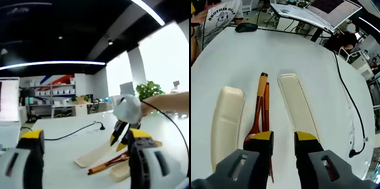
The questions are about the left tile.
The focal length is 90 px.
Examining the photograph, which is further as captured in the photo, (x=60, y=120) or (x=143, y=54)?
(x=143, y=54)

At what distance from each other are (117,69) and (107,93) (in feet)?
4.54

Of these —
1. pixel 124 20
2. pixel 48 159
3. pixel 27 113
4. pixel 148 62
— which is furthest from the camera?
pixel 27 113

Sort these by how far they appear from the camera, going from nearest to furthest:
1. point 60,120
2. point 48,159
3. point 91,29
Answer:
point 48,159 → point 60,120 → point 91,29

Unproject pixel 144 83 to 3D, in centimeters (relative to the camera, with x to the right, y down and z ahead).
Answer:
(167.0, -34.0, 257.9)

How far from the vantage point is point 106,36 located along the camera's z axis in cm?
229.5

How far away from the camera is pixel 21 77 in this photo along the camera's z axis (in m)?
4.03

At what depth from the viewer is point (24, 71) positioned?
13.029ft

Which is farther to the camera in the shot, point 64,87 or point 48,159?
point 64,87

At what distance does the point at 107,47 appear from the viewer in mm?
3037

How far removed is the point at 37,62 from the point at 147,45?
427.0cm

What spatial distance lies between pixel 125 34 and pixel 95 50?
1.42m

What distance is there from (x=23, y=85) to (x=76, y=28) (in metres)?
4.46

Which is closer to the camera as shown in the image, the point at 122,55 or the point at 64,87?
the point at 122,55

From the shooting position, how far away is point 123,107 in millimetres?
227

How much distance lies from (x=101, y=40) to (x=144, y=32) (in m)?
1.49

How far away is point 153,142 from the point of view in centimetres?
6.9

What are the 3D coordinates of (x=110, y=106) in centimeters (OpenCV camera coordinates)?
(61.5, 46.3, 335.6)

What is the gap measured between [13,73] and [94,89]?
17.738 ft

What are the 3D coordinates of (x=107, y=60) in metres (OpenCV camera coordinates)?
(0.693, -1.752, 4.316)

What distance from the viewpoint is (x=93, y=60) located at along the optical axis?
4232mm

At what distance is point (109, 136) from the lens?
459mm

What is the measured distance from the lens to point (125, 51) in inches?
122.07
